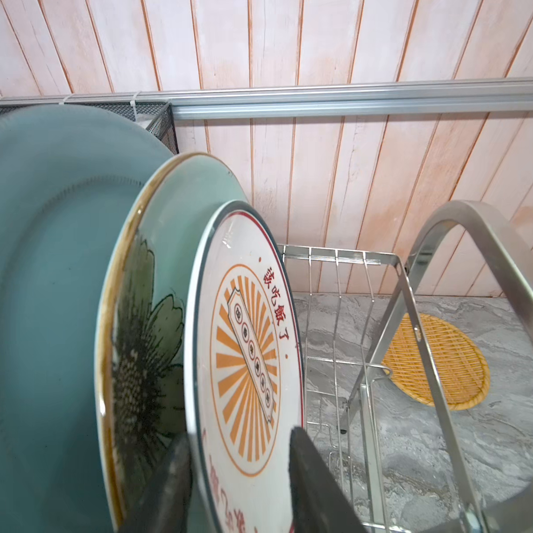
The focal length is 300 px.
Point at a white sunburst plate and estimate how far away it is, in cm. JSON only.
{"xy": [250, 351], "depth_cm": 16.9}
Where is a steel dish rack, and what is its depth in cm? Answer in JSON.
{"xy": [513, 258], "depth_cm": 13.0}
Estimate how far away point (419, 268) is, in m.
0.24
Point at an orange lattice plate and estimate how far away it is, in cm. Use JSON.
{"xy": [459, 363], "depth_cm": 52.8}
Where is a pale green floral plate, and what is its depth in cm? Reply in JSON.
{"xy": [144, 323], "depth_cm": 10.5}
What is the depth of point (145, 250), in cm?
10.3
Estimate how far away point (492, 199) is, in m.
0.53
